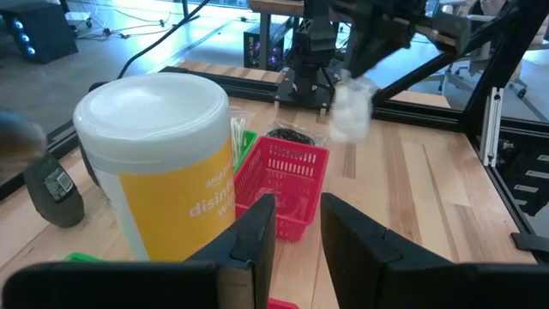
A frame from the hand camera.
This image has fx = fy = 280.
- approach-axis distance from the fingertips to the red tray at pixel column 283, row 168: 13.2 inches
- the green tray at pixel column 250, row 136 along-axis distance ahead of gripper: 13.5 inches
- sideways move to the green tray at pixel column 250, row 136: left by 2.1 inches
